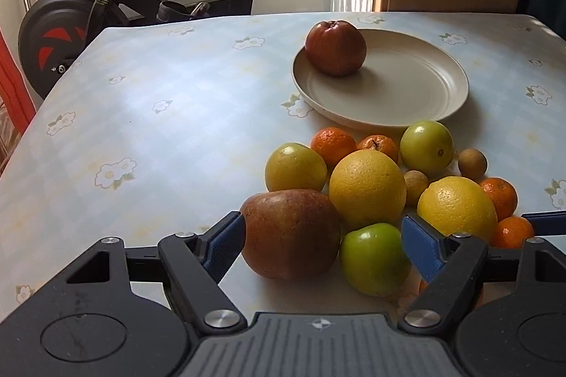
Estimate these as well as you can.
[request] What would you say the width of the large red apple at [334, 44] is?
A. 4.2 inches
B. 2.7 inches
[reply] B
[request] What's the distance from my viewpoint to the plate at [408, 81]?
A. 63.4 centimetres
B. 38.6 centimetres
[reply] B
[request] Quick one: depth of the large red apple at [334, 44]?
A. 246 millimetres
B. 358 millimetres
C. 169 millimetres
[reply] B
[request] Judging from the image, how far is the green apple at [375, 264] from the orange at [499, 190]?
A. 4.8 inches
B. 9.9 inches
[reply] A
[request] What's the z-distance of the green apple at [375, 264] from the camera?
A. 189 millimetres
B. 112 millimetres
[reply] A
